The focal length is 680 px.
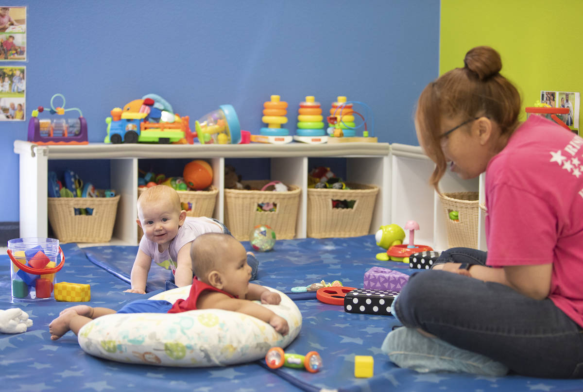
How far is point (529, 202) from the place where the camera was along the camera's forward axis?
4.03ft

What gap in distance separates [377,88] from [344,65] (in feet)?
0.77

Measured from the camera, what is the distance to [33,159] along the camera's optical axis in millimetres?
2891

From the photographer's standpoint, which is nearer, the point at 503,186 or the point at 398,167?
the point at 503,186

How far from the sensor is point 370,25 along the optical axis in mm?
3801

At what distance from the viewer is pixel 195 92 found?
3.53 metres

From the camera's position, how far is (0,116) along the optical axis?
3.22 meters

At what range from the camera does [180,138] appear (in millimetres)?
3232

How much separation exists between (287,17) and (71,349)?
2.48 meters

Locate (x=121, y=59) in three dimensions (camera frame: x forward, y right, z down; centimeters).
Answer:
(339, -85, -68)

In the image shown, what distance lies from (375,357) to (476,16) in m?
2.63

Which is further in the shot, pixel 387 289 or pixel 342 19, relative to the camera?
pixel 342 19

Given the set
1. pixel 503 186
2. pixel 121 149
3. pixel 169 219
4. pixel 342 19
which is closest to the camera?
pixel 503 186

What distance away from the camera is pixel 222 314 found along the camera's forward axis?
1503 millimetres

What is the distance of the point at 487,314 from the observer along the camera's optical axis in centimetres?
133

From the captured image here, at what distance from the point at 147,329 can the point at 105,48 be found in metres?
2.25

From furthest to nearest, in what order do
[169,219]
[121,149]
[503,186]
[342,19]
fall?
[342,19] > [121,149] > [169,219] > [503,186]

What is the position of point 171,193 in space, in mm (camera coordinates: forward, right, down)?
(2105, -372, -8)

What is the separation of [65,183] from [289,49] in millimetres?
1359

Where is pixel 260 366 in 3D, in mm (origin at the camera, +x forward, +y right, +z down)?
(1519, -70, 379)

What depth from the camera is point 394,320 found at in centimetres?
187

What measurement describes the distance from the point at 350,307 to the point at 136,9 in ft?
7.01
